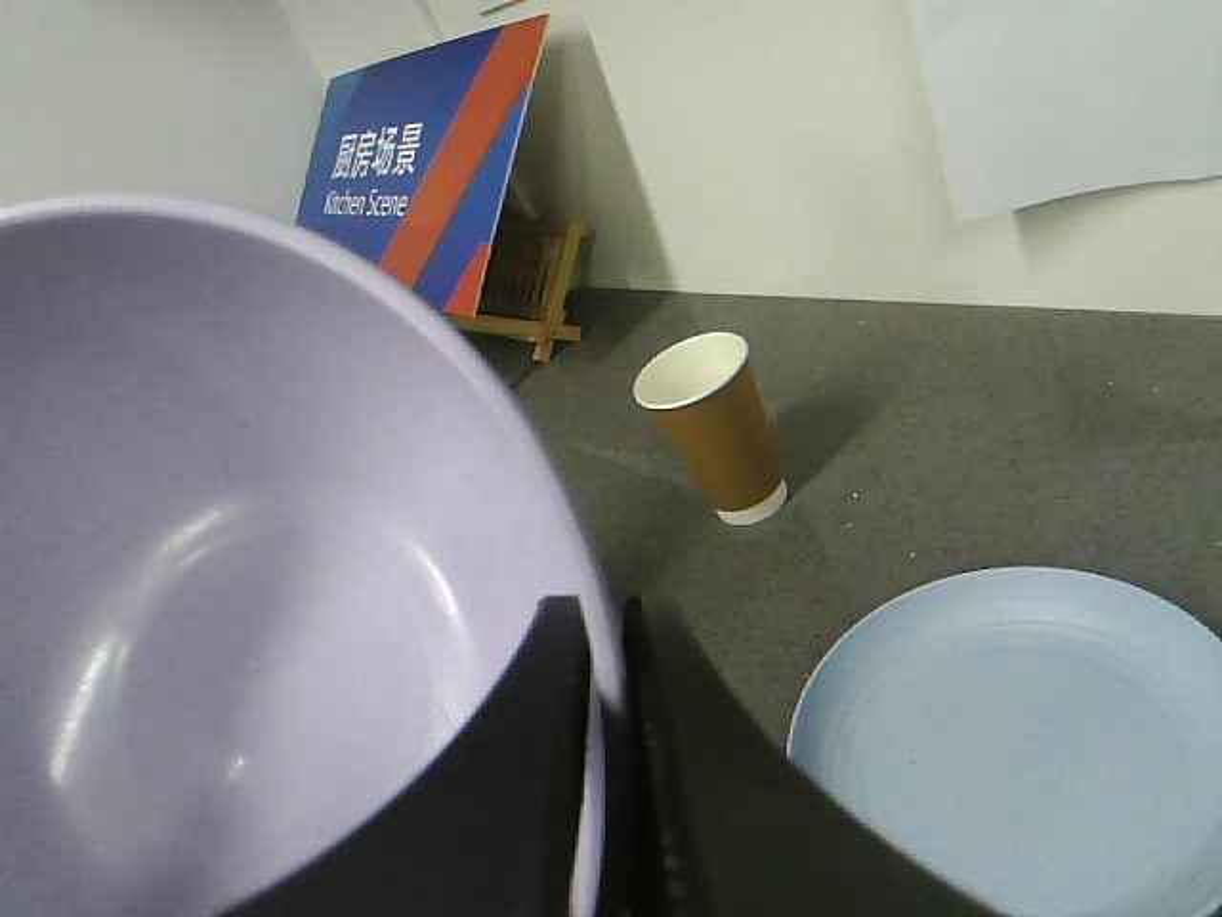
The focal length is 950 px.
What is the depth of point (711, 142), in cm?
91.7
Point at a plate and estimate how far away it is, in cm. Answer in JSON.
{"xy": [1016, 721], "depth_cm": 48.9}
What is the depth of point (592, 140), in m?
1.027
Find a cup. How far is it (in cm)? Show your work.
Position in the image: (711, 358)
Edges: (682, 342), (738, 524)
Apparent size = √((738 − 682)² + (524 − 342)²) = 190 px
Real size ≈ 14.6 cm
Depth = focal length × real size ÷ apparent size = 950 × 14.6 ÷ 190 = 73.0 cm
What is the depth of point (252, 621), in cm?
16.5
